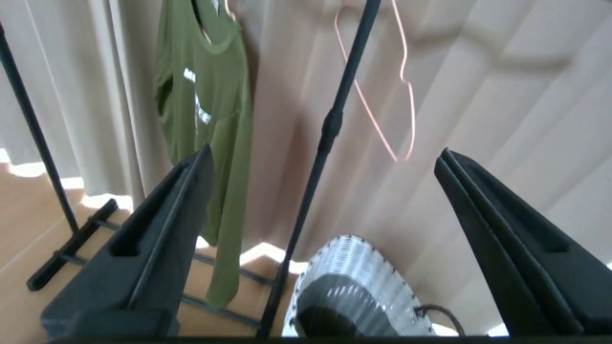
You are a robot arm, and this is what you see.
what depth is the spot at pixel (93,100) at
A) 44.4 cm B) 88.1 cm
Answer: B) 88.1 cm
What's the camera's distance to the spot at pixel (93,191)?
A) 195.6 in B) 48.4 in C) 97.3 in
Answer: B) 48.4 in
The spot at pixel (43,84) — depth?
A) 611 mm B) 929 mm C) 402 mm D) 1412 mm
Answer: B) 929 mm
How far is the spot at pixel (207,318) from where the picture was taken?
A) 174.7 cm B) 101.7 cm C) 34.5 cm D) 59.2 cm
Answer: B) 101.7 cm
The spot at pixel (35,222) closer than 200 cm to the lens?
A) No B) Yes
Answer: B) Yes
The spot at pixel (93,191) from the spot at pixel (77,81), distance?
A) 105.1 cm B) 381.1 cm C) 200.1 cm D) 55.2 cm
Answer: D) 55.2 cm
